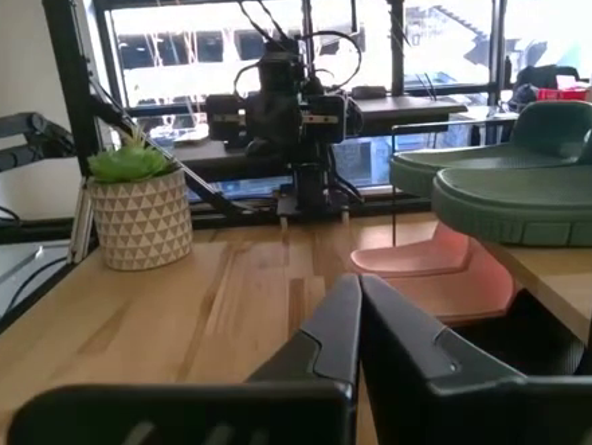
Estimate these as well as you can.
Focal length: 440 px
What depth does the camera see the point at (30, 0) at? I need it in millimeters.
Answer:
2670 millimeters.
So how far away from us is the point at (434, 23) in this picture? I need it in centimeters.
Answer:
318.6 centimeters.
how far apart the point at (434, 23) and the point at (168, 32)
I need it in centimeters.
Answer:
193.8 centimeters.
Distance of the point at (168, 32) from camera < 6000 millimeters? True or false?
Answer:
True.
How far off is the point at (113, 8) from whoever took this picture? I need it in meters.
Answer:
3.049 meters.
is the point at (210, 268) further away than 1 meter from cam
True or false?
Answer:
False.
